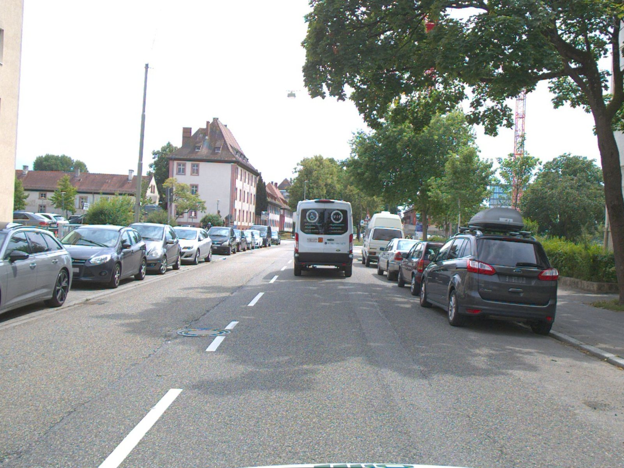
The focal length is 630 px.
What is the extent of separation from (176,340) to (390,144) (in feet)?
120

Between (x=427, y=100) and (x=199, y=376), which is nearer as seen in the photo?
(x=199, y=376)

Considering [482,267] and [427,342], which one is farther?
[482,267]

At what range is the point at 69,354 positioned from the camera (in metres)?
7.65

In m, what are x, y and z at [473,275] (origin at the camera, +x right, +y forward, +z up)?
(2.75, 10.69, -0.68)

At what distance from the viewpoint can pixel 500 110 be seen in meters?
19.4

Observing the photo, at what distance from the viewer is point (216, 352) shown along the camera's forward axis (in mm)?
7908

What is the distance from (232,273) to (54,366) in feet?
51.0

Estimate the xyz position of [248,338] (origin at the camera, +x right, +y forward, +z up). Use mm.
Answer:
(-896, 8952, -1405)

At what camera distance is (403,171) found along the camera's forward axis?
41.7 metres

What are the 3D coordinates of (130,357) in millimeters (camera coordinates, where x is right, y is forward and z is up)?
(-2177, 7644, -1411)

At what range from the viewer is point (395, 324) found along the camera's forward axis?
10662 mm

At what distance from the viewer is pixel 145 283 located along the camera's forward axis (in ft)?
58.8

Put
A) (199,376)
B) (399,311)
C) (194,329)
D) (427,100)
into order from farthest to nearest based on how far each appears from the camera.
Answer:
1. (427,100)
2. (399,311)
3. (194,329)
4. (199,376)

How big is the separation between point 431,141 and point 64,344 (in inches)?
1427

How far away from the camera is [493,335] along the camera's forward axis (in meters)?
10.3

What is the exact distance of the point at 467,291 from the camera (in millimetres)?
10757

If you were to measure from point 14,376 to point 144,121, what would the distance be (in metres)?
32.3

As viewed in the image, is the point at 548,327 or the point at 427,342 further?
the point at 548,327

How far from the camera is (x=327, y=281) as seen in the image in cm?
1930

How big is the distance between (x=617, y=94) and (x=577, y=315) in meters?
6.88

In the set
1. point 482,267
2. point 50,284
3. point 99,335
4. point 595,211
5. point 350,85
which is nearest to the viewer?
point 99,335

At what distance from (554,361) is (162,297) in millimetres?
8845
